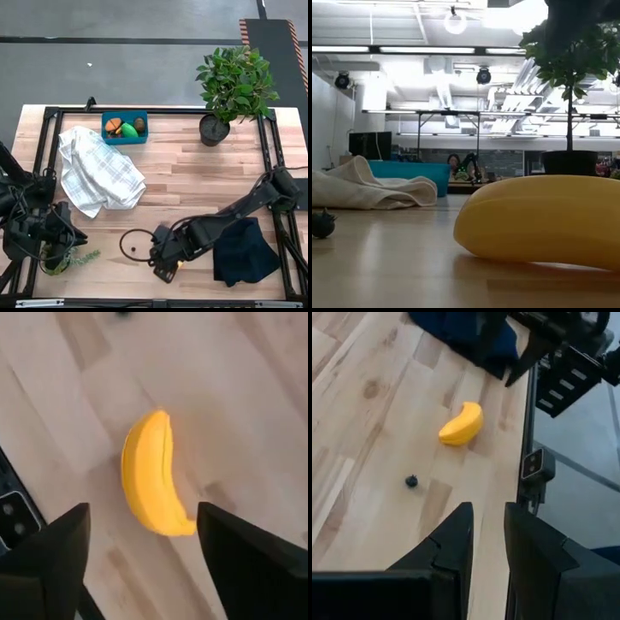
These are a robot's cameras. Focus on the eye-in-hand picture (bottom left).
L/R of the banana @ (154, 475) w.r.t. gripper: right
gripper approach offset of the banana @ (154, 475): 0.081 m
